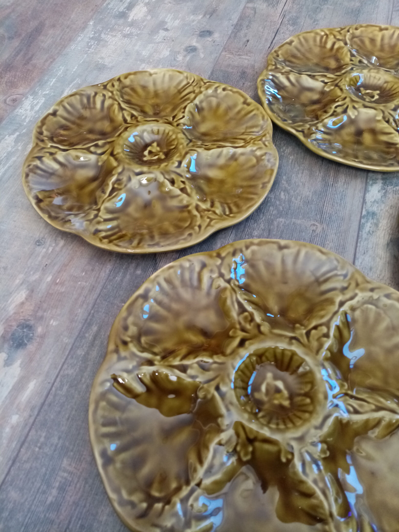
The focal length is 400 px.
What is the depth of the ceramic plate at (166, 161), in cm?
40.2
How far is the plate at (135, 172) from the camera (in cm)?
40.2
